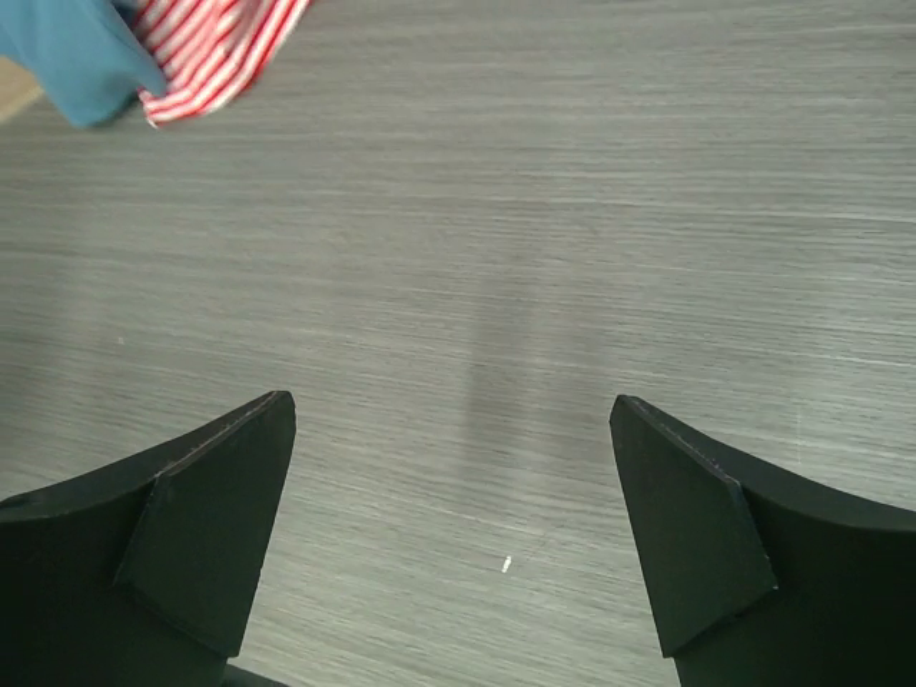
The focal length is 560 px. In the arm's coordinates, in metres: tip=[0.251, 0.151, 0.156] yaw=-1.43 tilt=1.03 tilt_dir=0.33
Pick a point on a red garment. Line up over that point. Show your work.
Red garment: pixel (211, 46)
Spot straight below the gripper: (538, 413)
Gap right in the image ≈ -0.190 m
Gap up in the image ≈ 0.219 m
Image right, in the arm's axes = (cos(yaw), sin(yaw)) = (cos(-1.43), sin(-1.43)) = (0.140, -0.990)
Image up, in the arm's axes = (-sin(yaw), cos(yaw)) = (0.990, 0.140)
Move = gap right × image right + gap up × image up = -0.190 × (0.140, -0.990) + 0.219 × (0.990, 0.140) = (0.190, 0.219) m
New position = tip + move = (0.251, 0.151) + (0.190, 0.219) = (0.441, 0.370) m
Length of the move = √(0.190² + 0.219²) = 0.290 m
Lined up before the move (within 0.02 m)? 0.290 ≥ 0.02, so no
